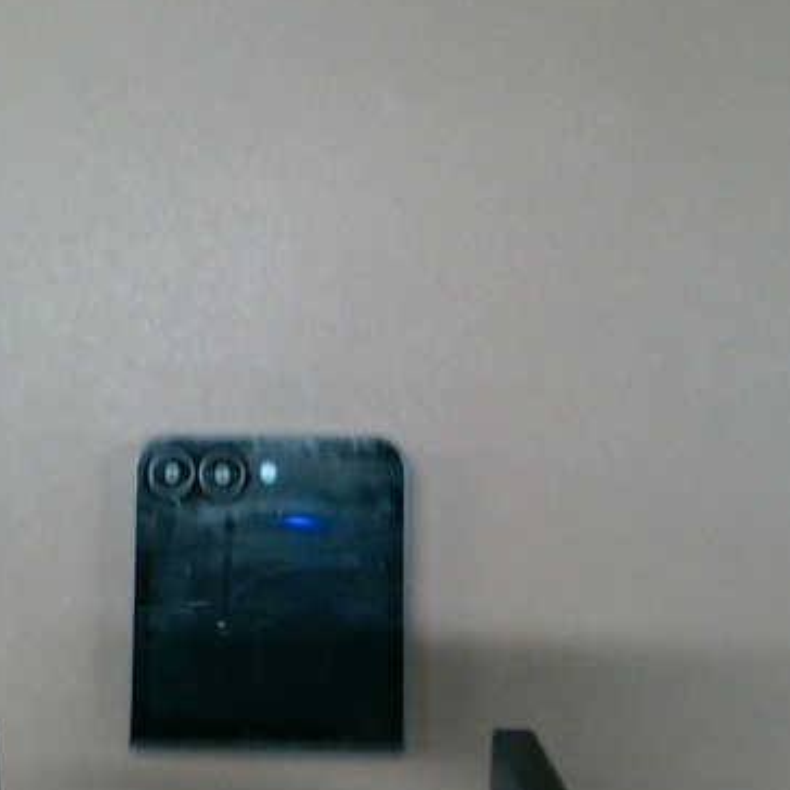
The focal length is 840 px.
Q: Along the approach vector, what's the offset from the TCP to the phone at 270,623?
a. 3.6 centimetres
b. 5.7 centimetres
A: b
